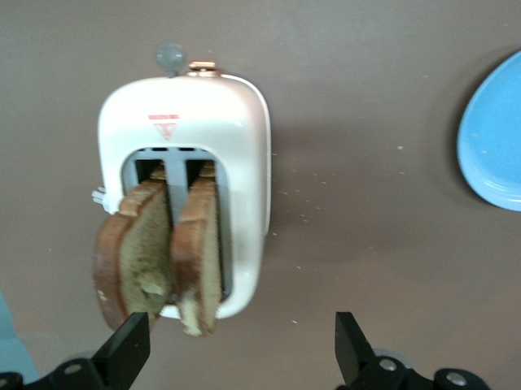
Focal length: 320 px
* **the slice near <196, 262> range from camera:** 21.3 cm
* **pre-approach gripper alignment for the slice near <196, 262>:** 3.5 cm left and 1.5 cm up
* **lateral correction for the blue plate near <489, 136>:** right
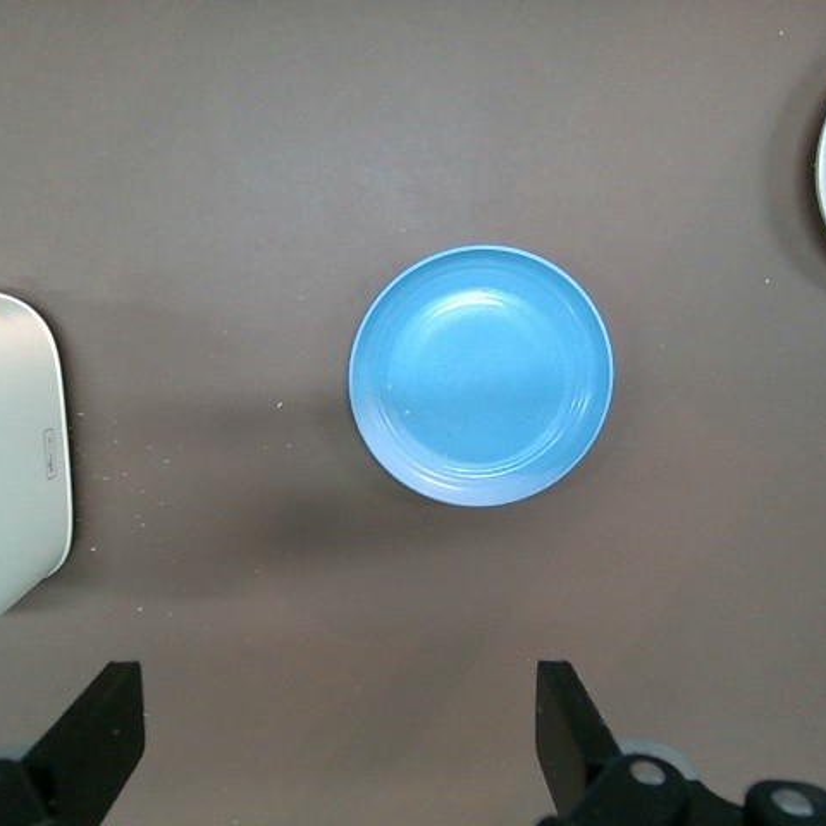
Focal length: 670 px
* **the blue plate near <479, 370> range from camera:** 51.6 cm
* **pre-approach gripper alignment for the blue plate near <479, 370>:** 8.3 cm right and 6.9 cm up
